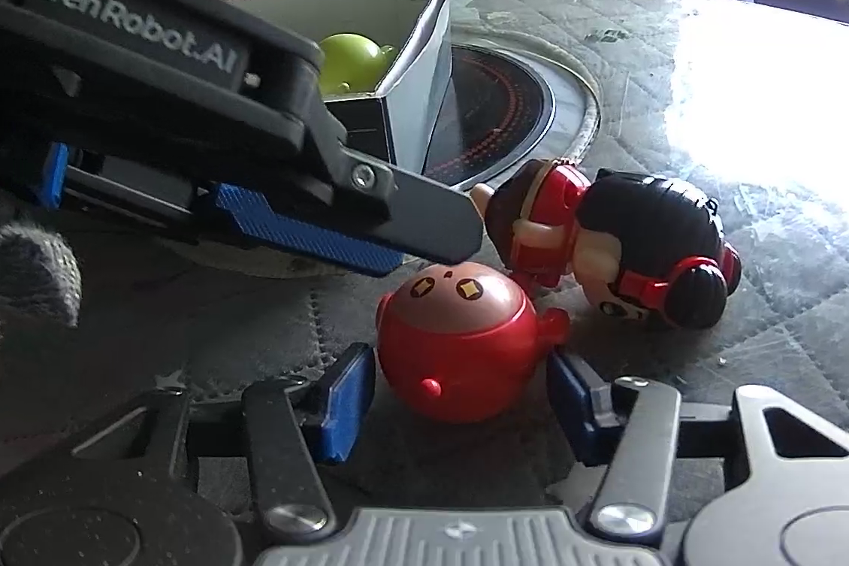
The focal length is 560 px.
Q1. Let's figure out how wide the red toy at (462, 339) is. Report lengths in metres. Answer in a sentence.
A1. Side to side, the width of the red toy at (462, 339) is about 0.039 metres.

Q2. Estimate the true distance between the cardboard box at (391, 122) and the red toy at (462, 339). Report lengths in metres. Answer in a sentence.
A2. The Euclidean distance from the cardboard box at (391, 122) to the red toy at (462, 339) measures 0.119 metres.

